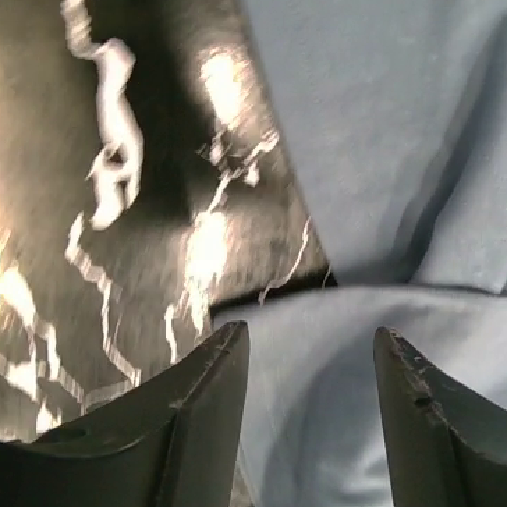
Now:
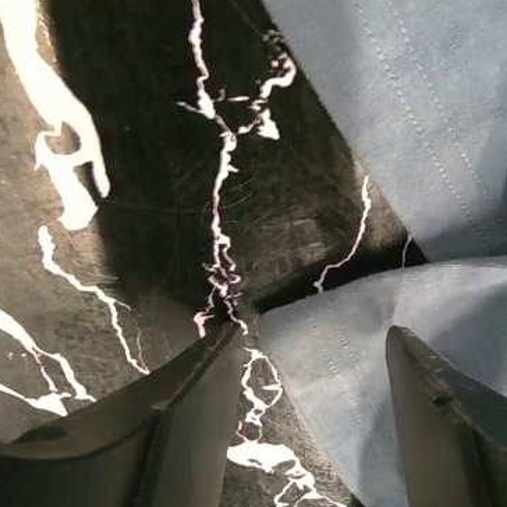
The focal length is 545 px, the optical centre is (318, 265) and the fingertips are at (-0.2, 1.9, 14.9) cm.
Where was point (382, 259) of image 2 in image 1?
[308, 284]
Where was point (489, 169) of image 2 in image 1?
[386, 227]
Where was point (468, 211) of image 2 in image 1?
[370, 253]
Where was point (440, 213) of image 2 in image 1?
[353, 253]
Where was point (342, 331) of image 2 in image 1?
[273, 338]
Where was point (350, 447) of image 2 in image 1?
[260, 452]
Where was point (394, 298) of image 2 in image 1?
[317, 313]
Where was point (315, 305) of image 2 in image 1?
[260, 314]
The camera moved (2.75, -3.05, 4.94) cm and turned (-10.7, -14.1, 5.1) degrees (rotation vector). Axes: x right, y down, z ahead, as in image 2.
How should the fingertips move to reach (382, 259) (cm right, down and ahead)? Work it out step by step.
Same point in image 1: (308, 284)
Lens distortion: small
Corrected for the turn = (308, 284) rotated by (10.7, 14.1, -5.1) degrees = (442, 175)
Shift in y = 175 - 259 = -84 px
Pixels from centre = 175 - 265 = -90 px
Depth = (focal length × move down - pixels from centre × move ahead) / shift = (545 × (-3.05) - (-90) × 4.94) / (-84) = (-1662.25 - (-444.6)) / (-84) = -1217.65 / (-84) = 14.5 cm
Right of the camera = (x - centre x) × depth / focal length = (382 - 318) × 14.5 / 545 = 1.7 cm
Down from the camera = (y - centre y) × depth / focal length = (259 - 265) × 14.5 / 545 = -0.2 cm
Offset = (right, down, depth) - fingertips = (1.7, -0.2, 14.5) - (-0.2, 1.9, 14.9) = (1.9, -2.1, -0.4) cm
Between the fingers? maybe
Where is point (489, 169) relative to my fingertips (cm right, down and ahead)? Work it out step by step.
Same point in image 1: (386, 227)
Lens distortion: small
Corrected for the turn = (386, 227) rotated by (10.7, 14.1, -5.1) degrees = (526, 103)
Shift in y = 103 - 169 = -66 px
Pixels from centre = 103 - 265 = -162 px
Depth = (focal length × move down - pixels from centre × move ahead) / shift = (545 × (-3.05) - (-162) × 4.94) / (-66) = (-1662.25 - (-800.28)) / (-66) = -861.97 / (-66) = 13.1 cm
Right of the camera = (x - centre x) × depth / focal length = (489 - 318) × 13.1 / 545 = 4.1 cm
Down from the camera = (y - centre y) × depth / focal length = (169 - 265) × 13.1 / 545 = -2.3 cm
Offset = (right, down, depth) - fingertips = (4.1, -2.3, 13.1) - (-0.2, 1.9, 14.9) = (4.3, -4.2, -1.8) cm
Between the fingers? no
